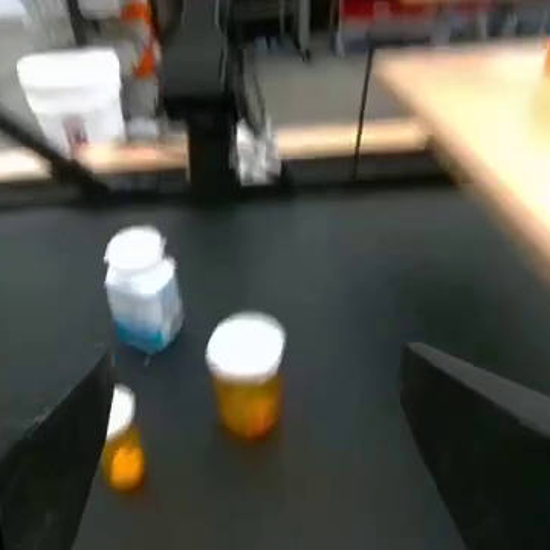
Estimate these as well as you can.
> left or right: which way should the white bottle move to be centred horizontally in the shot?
right
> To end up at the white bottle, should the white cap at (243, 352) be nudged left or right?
left
